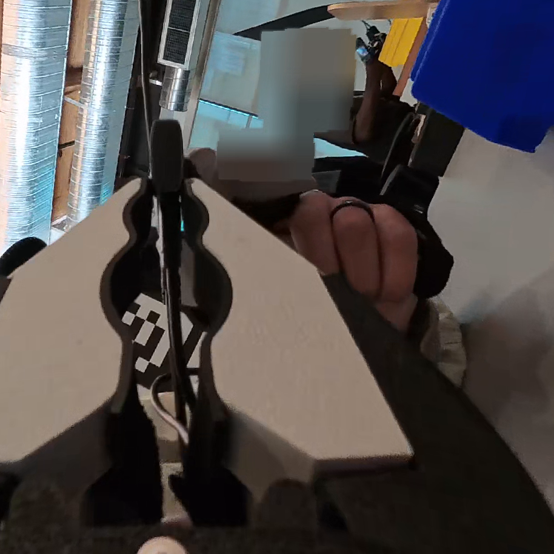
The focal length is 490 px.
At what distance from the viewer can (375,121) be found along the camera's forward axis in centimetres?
225.7

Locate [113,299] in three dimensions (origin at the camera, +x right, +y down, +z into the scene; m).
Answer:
(-0.032, 0.004, 0.091)

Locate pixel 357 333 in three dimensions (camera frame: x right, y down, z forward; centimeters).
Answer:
(1.2, 0.9, 8.8)

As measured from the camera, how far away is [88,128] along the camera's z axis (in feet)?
11.782

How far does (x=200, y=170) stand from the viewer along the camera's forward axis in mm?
209

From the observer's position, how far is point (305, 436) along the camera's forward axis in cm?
7.1

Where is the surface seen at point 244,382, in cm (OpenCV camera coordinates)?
(-0.6, 1.6, 7.6)

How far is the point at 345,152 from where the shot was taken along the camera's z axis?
4.077 meters

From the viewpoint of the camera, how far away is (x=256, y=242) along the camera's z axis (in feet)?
0.346

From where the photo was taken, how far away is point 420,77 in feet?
0.988

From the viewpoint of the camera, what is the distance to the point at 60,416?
0.066 m

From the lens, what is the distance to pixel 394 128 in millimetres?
2310
